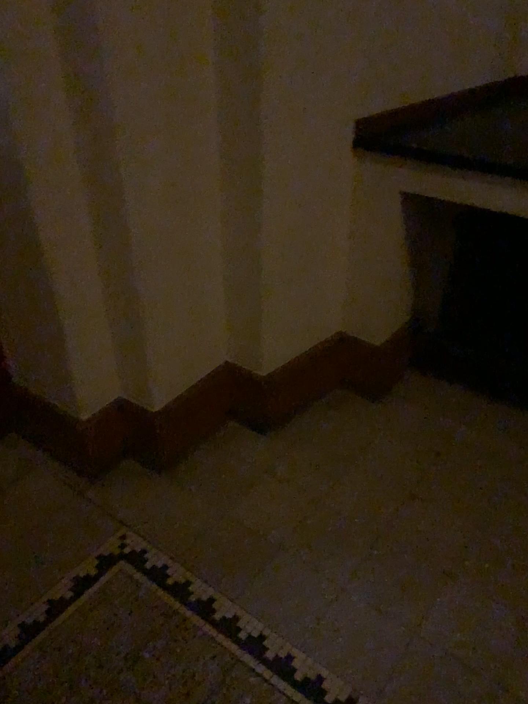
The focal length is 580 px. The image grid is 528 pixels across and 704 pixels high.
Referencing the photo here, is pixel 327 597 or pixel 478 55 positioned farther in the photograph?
pixel 478 55

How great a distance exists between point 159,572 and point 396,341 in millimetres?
1131

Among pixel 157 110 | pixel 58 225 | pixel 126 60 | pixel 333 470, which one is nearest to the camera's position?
pixel 126 60

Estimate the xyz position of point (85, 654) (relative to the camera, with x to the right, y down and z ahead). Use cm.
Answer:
(-41, 72, 136)

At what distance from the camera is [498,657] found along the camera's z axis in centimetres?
136

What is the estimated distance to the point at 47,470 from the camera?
185 centimetres

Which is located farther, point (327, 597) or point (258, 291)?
point (258, 291)

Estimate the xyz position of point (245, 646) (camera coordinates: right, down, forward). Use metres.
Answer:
(-0.04, 0.71, 1.38)

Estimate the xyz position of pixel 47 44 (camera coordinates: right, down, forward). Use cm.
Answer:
(-46, -64, 123)

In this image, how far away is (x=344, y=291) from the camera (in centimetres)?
204

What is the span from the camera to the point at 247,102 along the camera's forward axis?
146 cm

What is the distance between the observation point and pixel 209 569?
1.55m

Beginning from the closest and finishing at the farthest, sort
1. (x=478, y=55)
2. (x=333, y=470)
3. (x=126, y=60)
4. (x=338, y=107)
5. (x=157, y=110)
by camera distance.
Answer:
1. (x=126, y=60)
2. (x=157, y=110)
3. (x=338, y=107)
4. (x=333, y=470)
5. (x=478, y=55)

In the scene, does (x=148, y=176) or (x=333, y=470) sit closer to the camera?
(x=148, y=176)

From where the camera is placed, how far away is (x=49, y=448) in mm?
1916

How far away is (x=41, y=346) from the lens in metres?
1.72

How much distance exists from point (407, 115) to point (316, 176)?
1.37 feet

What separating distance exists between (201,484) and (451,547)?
0.75 meters

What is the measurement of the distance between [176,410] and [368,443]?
65 cm

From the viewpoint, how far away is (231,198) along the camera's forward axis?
5.43ft

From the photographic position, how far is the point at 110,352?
1693 mm

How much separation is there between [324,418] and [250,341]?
0.43 meters

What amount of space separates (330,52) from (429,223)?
0.73 metres
